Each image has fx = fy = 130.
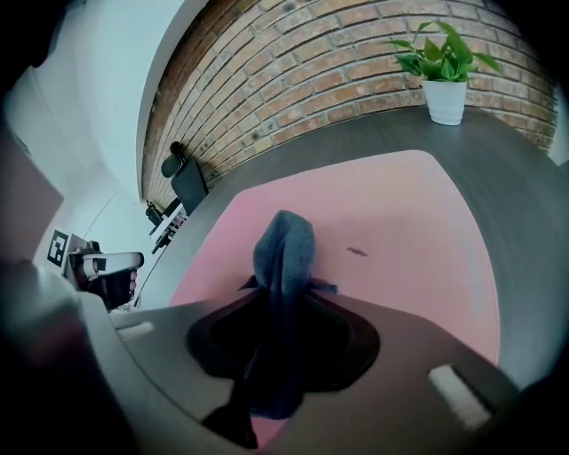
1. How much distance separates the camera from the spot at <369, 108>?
315 mm.
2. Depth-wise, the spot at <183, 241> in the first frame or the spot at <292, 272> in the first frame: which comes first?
The spot at <292, 272> in the first frame.
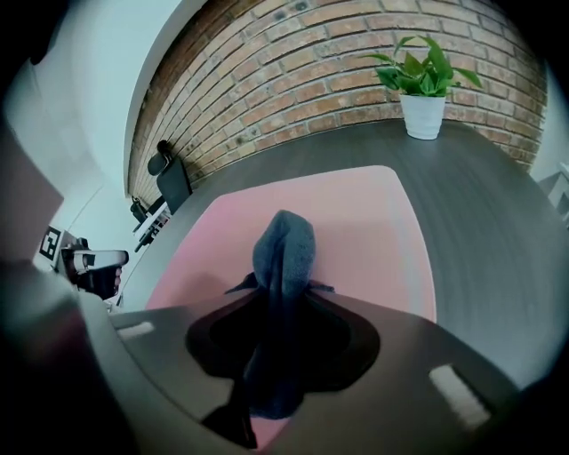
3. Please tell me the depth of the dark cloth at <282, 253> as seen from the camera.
108 mm.
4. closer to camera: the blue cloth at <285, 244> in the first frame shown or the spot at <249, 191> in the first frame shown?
The blue cloth at <285, 244> in the first frame shown.
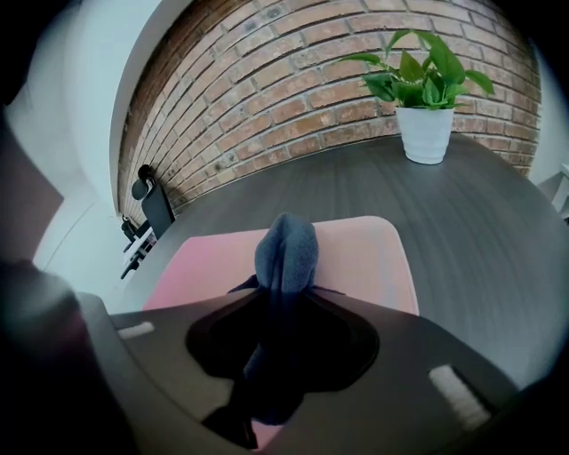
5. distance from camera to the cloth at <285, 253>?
107 mm.
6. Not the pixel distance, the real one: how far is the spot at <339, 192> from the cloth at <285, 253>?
147 mm.
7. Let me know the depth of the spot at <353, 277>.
107 mm.
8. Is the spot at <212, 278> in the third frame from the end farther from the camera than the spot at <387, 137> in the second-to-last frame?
No.
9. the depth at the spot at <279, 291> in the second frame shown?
94 mm.
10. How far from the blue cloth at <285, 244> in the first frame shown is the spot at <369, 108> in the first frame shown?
520 mm.
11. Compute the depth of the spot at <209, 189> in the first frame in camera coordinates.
1030 mm.
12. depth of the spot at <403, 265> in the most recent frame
92 mm.
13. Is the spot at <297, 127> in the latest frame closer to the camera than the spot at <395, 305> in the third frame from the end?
No.
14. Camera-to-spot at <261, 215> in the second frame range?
224 mm.
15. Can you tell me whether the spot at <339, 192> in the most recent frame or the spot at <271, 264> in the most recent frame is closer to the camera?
The spot at <271, 264> in the most recent frame.
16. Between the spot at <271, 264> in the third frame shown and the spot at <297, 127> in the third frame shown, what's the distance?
401 mm.
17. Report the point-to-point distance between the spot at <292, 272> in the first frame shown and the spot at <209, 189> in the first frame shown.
1177 mm.
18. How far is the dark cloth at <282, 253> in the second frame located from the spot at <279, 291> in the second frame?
30 mm.
